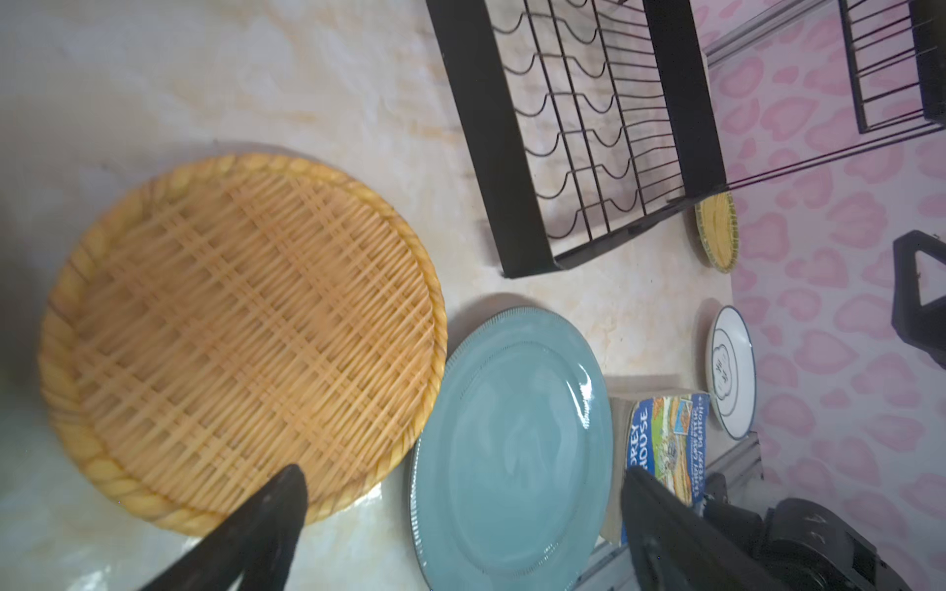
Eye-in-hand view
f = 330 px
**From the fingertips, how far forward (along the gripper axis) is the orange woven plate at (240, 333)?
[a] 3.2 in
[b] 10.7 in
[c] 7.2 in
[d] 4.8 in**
[a] 3.2 in

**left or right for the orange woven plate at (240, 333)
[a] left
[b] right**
[a] left

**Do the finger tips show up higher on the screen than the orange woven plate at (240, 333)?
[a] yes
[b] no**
[b] no

